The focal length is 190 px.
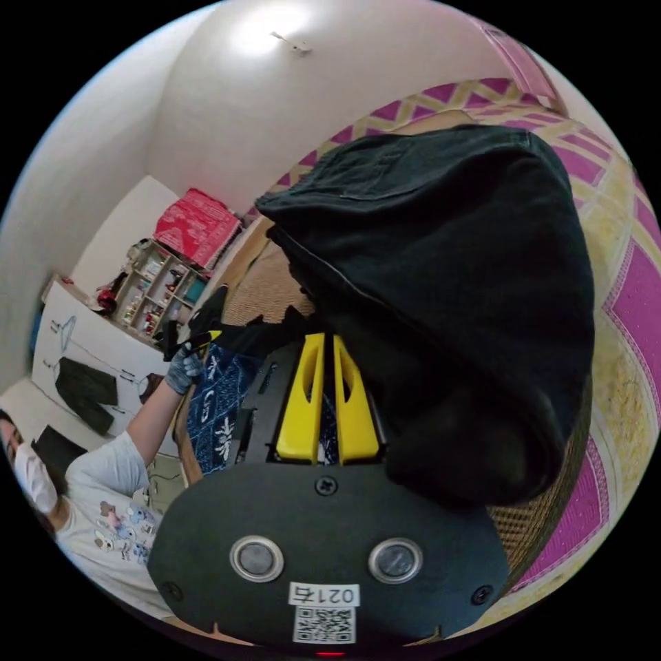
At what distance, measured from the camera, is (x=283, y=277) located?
0.448m

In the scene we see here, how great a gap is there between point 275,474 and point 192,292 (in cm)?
296.1

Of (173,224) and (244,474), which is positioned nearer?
(244,474)

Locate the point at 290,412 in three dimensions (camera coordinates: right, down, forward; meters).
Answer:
(-0.016, 0.030, 0.072)

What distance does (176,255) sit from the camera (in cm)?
195.6

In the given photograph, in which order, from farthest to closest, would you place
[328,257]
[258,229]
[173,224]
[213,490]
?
[173,224], [258,229], [328,257], [213,490]

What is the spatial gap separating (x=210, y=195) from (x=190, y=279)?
121.8 centimetres

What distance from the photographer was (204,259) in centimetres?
204.9

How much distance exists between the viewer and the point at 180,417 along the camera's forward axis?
1.781ft

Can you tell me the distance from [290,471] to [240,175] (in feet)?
8.492

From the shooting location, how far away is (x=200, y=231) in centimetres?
197.3

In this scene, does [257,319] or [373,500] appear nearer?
[373,500]

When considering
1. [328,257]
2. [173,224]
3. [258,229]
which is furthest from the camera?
[173,224]

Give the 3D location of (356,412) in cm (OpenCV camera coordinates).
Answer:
(0.9, 3.0, 7.2)

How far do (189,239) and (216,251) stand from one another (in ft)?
1.379

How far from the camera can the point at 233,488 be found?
0.041 m

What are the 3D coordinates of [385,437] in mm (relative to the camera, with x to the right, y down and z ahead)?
(19, 37, 63)

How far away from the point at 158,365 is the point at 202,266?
1.312 meters

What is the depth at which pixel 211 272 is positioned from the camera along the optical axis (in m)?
2.161

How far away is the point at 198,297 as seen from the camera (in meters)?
2.280

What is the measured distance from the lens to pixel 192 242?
193.5cm

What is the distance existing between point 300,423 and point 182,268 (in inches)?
118.29
